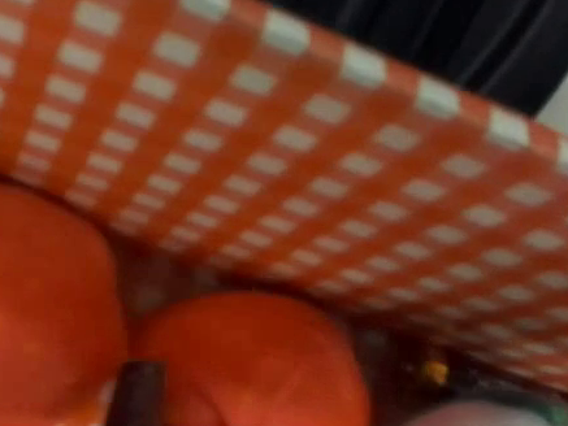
<question>Could you check which is nearer to the camera, the red-checked basket at (181, 85) or the point at (517, 82)?</question>
<answer>the red-checked basket at (181, 85)</answer>
<question>How far away does the point at (152, 396) sit from the point where this was shot?</question>
<answer>139 millimeters</answer>
<question>Estimate the distance between the camera and the point at (284, 409).</question>
<answer>174 millimeters</answer>
<question>Is the point at (456, 164) further back in the scene than the point at (441, 353)? (yes/no)</question>
<answer>no</answer>
